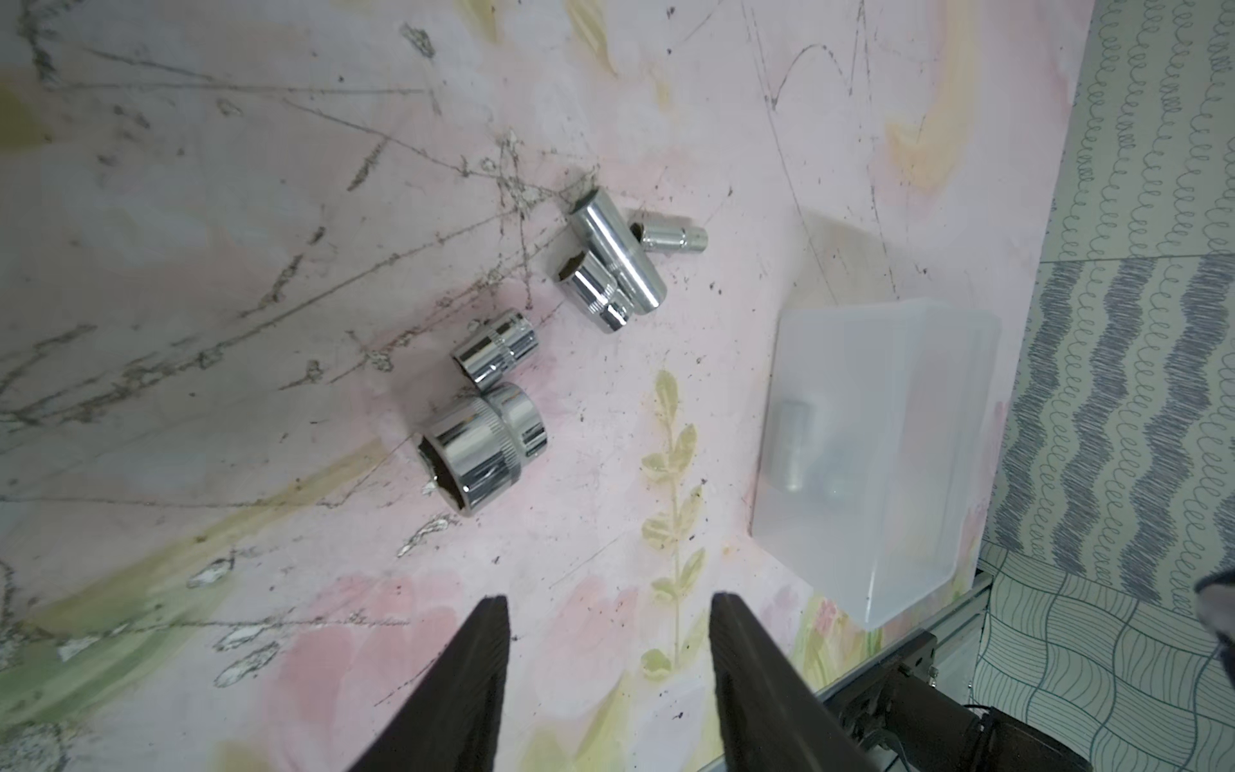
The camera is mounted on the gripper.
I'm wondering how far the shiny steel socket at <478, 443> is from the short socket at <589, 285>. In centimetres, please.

My estimate is 6.5 cm.

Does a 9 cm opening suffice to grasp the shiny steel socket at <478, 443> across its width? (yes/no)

yes

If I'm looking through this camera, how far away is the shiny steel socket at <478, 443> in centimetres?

Roughly 12.7 cm from the viewpoint.

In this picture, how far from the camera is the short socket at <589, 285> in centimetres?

Its depth is about 15.6 cm.

